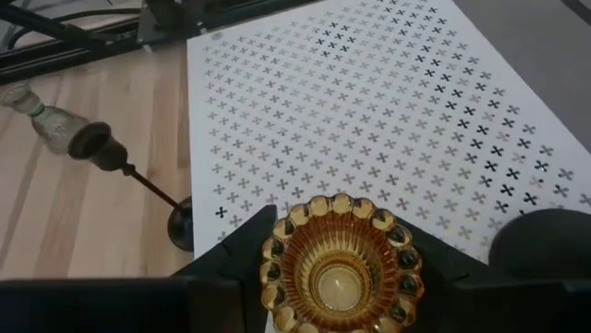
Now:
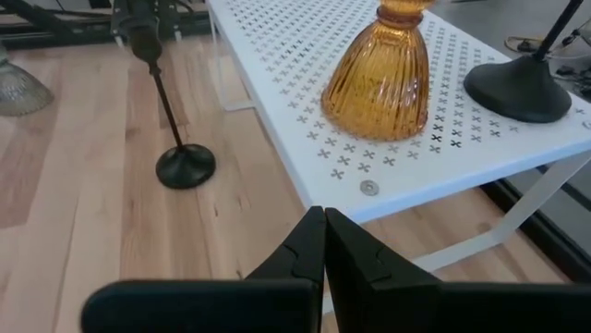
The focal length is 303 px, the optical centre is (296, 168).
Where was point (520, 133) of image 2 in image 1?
out of view
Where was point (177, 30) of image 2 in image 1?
[202, 27]
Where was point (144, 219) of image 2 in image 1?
hidden
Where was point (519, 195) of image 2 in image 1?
out of view
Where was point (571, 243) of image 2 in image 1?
out of view
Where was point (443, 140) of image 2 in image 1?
out of view
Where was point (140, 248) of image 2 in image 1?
hidden
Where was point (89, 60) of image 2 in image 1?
[121, 76]
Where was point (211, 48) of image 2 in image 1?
hidden
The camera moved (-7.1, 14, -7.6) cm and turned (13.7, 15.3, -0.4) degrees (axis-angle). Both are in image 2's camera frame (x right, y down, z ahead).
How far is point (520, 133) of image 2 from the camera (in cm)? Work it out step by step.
Match in image 1: out of view, so can't triangulate
Depth by eye: about 18.8 cm
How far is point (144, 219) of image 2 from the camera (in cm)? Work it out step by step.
Match in image 1: hidden, so can't triangulate
Depth by eye: about 30.7 cm
